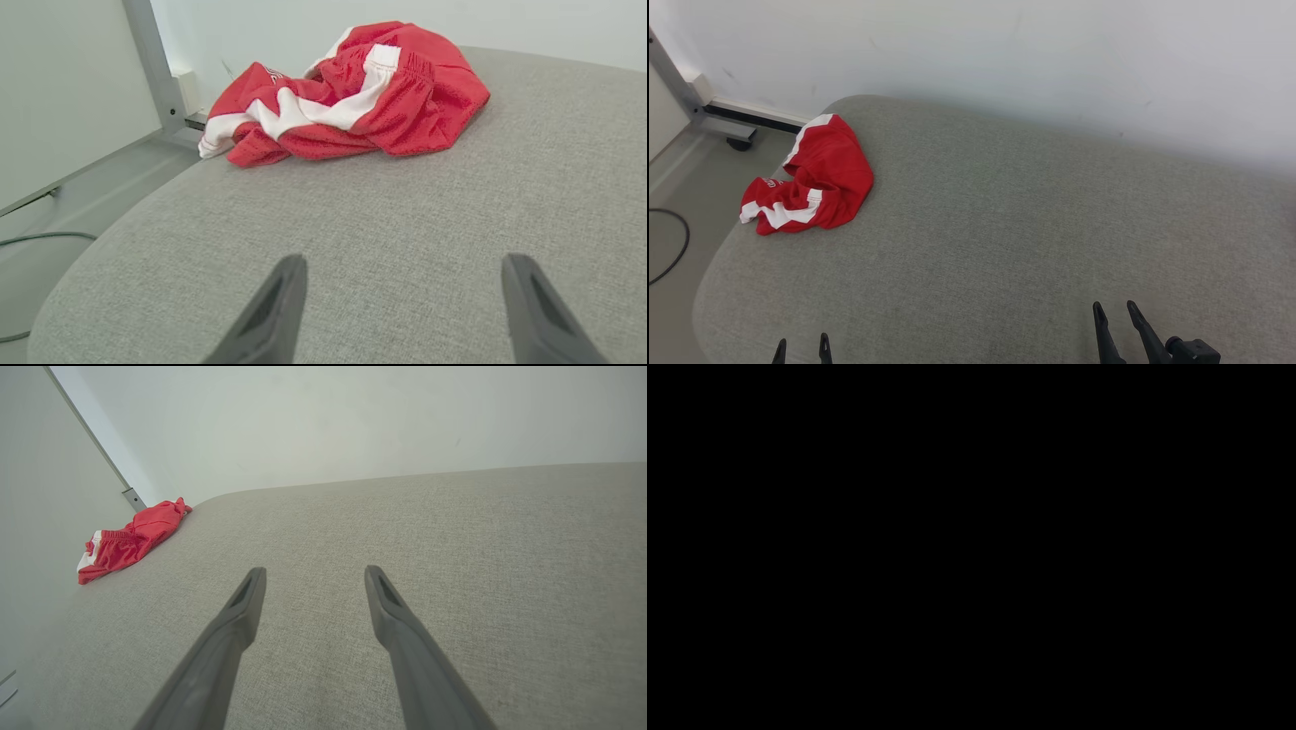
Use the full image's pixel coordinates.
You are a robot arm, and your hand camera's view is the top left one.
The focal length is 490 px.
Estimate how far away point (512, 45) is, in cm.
68.1
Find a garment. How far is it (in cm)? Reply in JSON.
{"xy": [359, 95], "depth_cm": 30.6}
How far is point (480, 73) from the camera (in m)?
0.46
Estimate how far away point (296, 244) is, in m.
0.27
